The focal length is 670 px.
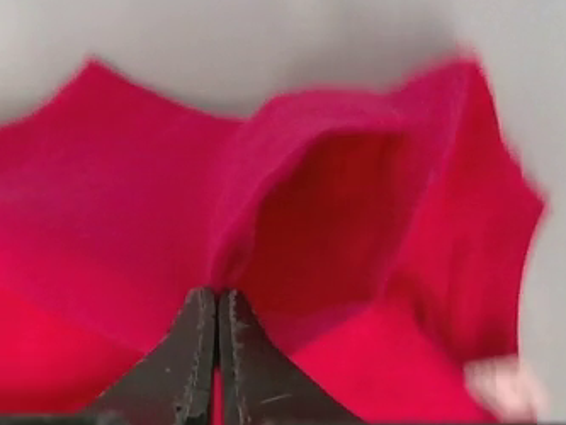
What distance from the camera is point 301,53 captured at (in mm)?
273

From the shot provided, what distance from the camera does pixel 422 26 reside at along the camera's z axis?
26.6cm

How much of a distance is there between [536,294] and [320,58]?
13.2cm

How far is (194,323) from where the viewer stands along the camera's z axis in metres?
0.113

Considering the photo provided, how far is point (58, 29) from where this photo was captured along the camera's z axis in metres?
0.281

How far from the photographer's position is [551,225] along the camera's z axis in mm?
269

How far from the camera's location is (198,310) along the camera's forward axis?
0.120 metres

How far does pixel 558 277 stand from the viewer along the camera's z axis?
0.272 meters

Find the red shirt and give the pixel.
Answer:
(43,242)

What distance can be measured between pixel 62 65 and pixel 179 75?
5.4cm

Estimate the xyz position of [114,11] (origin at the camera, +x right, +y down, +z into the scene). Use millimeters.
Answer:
(-74, -87, 277)

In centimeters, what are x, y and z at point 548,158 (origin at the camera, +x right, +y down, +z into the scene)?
(10.3, -2.1, 26.6)

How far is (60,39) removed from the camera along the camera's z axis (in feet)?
0.922
